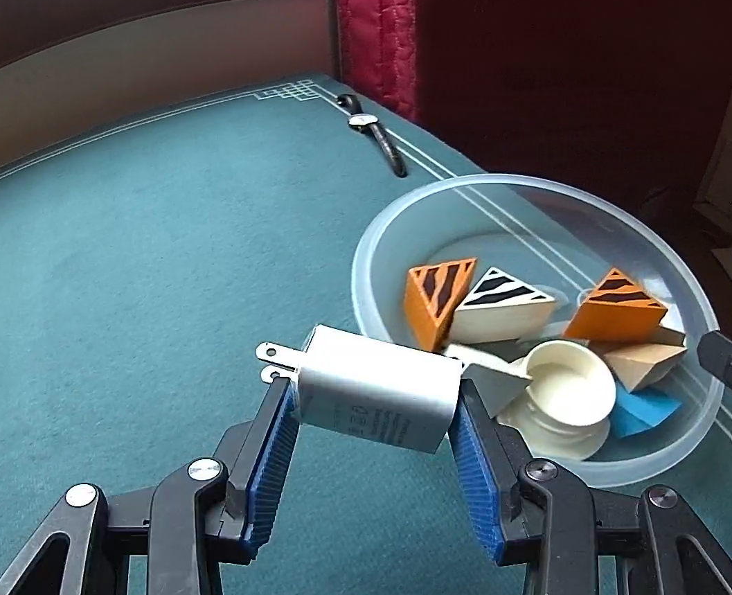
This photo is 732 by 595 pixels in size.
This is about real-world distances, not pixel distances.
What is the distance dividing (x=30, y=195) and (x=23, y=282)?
5.66 inches

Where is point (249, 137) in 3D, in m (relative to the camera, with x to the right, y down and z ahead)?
(-0.117, -0.158, 0.393)

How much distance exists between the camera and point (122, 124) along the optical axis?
1.401 feet

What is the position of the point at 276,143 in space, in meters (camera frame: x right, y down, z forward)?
(-0.086, -0.146, 0.383)

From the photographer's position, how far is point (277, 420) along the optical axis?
100 millimetres

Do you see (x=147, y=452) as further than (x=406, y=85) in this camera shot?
No

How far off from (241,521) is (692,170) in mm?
1698

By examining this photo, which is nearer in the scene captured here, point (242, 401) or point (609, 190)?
point (242, 401)

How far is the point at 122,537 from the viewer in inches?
2.54

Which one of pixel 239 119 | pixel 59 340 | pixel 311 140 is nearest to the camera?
pixel 59 340

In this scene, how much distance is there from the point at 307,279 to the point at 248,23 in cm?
44.8

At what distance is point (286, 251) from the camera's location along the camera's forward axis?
27.6 cm

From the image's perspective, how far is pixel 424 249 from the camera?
10.81 inches

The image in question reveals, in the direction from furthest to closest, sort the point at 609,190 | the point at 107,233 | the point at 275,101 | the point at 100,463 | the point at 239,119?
the point at 609,190, the point at 275,101, the point at 239,119, the point at 107,233, the point at 100,463

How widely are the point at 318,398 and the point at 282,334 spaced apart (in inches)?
4.85

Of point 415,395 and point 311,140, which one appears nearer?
point 415,395

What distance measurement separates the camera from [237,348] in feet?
0.724

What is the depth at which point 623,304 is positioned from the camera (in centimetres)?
18.9

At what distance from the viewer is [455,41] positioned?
1.245 ft

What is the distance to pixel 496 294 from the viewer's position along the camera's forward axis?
0.211m

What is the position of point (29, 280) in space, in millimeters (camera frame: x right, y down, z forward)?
(-251, -9, 244)

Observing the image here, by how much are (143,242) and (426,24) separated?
1.089ft

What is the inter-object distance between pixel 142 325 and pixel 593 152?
2.366 ft
